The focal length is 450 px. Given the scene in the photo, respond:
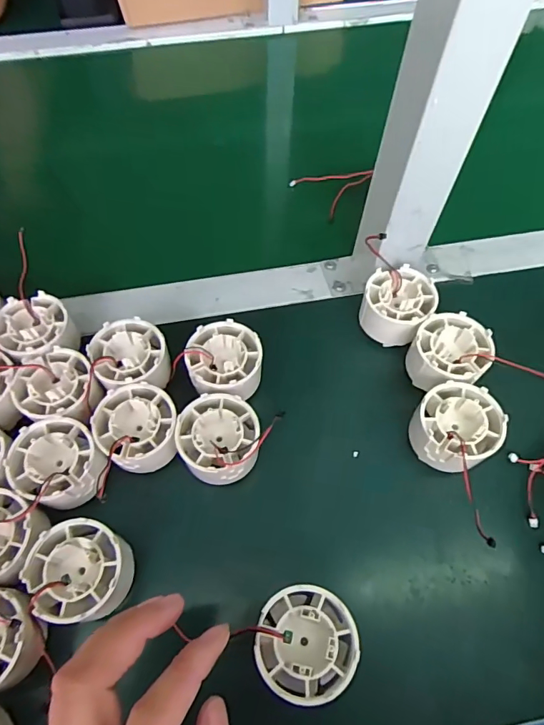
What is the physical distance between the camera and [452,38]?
0.227m

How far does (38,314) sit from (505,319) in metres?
0.363

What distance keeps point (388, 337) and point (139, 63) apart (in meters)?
0.545

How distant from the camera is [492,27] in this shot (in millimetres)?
227

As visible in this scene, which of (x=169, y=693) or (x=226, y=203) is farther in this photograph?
(x=226, y=203)

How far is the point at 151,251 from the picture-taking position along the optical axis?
108.5 cm

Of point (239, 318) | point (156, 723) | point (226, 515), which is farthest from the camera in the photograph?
point (239, 318)

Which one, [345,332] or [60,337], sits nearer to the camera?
[60,337]

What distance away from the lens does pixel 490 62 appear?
242 millimetres

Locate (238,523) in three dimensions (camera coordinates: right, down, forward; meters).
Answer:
(-0.024, 0.114, 0.314)

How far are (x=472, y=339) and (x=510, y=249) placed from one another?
15.1 centimetres

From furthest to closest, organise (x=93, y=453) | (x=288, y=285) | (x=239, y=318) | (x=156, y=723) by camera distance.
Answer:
(x=288, y=285) > (x=239, y=318) > (x=93, y=453) > (x=156, y=723)

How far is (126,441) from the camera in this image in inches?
10.98

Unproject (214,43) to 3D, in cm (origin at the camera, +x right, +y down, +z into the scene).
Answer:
(-7.9, -43.0, 63.5)

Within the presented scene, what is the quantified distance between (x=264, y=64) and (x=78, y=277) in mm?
608

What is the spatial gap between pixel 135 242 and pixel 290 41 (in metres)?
0.564

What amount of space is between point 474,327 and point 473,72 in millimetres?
152

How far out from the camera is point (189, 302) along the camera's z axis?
1.244 ft

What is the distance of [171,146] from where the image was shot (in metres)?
1.005

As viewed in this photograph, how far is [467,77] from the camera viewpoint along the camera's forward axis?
0.805 ft

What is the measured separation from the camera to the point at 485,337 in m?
0.317

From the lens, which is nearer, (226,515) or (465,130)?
(465,130)

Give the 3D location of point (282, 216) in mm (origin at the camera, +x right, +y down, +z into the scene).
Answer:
(18, -261, 830)
